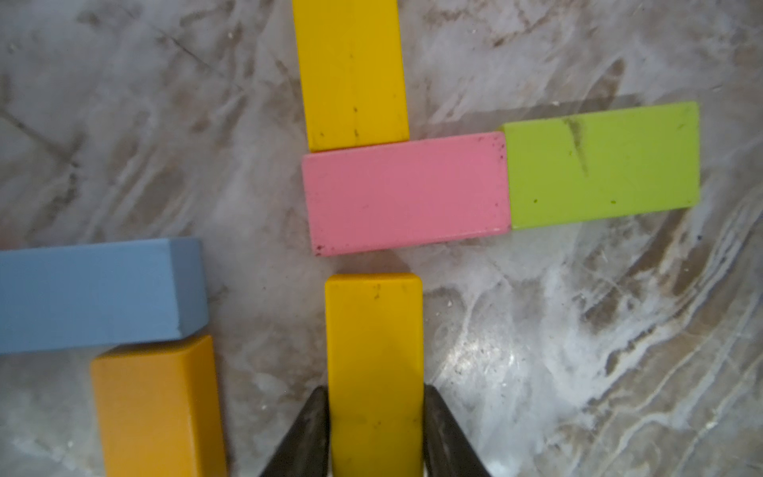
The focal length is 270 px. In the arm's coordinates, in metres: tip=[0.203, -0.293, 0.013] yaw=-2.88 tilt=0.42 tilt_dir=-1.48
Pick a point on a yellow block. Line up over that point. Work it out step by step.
Yellow block: at (374, 330)
Spot straight below the gripper: (376, 399)
Offset right in the image ≈ -0.002 m
Offset up in the image ≈ 0.028 m
Image right, in the arm's axes = (cos(yaw), sin(yaw)) = (cos(-2.88), sin(-2.88)) = (-0.966, -0.259)
Image up, in the arm's axes = (-sin(yaw), cos(yaw)) = (0.259, -0.966)
Move = offset right × image right + offset up × image up = -0.002 × (-0.966, -0.259) + 0.028 × (0.259, -0.966) = (0.009, -0.027) m
New position = tip + move = (0.203, -0.293) + (0.009, -0.027) = (0.212, -0.320) m
Length of the move = √(0.009² + (-0.027)²) = 0.028 m
Lined up before moving (within 0.02 m)? 0.028 ≥ 0.02, so no
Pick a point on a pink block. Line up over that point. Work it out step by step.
Pink block: at (406, 193)
Spot straight below the gripper: (376, 399)
Offset right in the image ≈ 0.007 m
Offset up in the image ≈ 0.066 m
Image right, in the arm's axes = (cos(yaw), sin(yaw)) = (cos(-2.88), sin(-2.88)) = (-0.966, -0.259)
Image up, in the arm's axes = (-sin(yaw), cos(yaw)) = (0.259, -0.966)
Move = offset right × image right + offset up × image up = 0.007 × (-0.966, -0.259) + 0.066 × (0.259, -0.966) = (0.010, -0.066) m
New position = tip + move = (0.203, -0.293) + (0.010, -0.066) = (0.213, -0.359) m
Length of the move = √(0.010² + (-0.066)²) = 0.067 m
Lined up before moving (within 0.02 m)? 0.067 ≥ 0.02, so no
